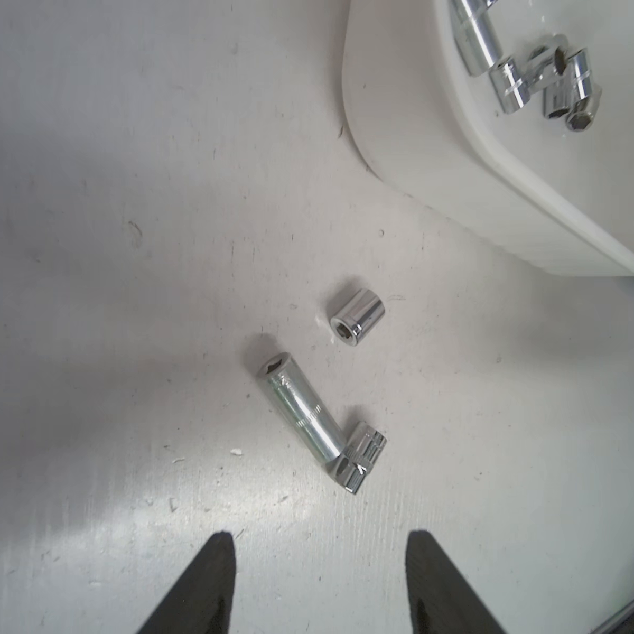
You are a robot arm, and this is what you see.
What's the straight-line gap from fingertip to the knurled short socket located at <359, 460> (centimeters)? Reply in plain English.

The gap from the gripper tips to the knurled short socket located at <359, 460> is around 8.0 cm.

Is the long socket located at <300, 408> less than 8 cm from the gripper's fingertips? True or false?

True.

